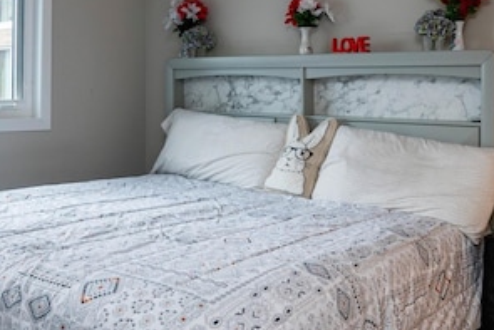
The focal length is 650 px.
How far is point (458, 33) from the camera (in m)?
2.99
